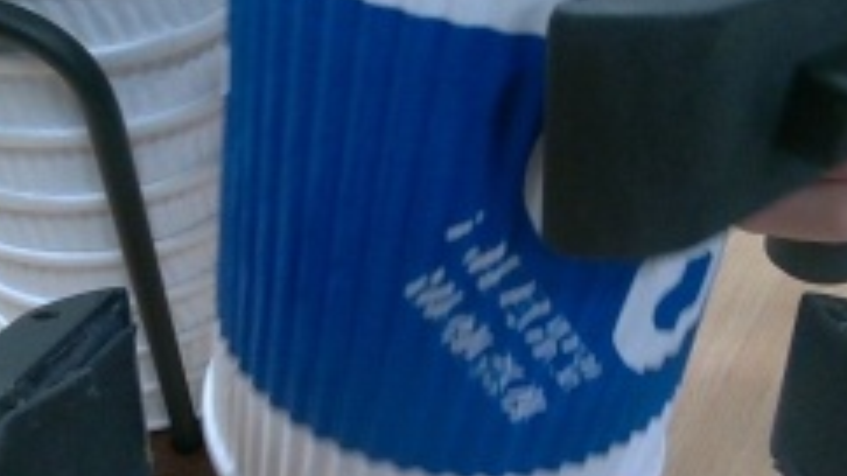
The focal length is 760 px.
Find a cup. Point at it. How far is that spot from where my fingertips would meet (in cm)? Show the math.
Where the fingertips would meet: at (446, 307), depth ~ 10.8 cm
Cup: at (446, 369), depth ~ 8.5 cm
Forward = object depth - fingertip depth = 8.5 - 10.8 = -2.3 cm
Right of the fingertips ~ -0.1 cm
Down from the fingertips ~ 0.8 cm
Distance = sqrt(forward**2 + right**2 + down**2) = sqrt((-2.3)**2 + (-0.1)**2 + 0.8**2) = 2.4 cm
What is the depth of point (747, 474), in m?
0.228
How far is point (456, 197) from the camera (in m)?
0.073
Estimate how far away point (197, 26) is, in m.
0.144
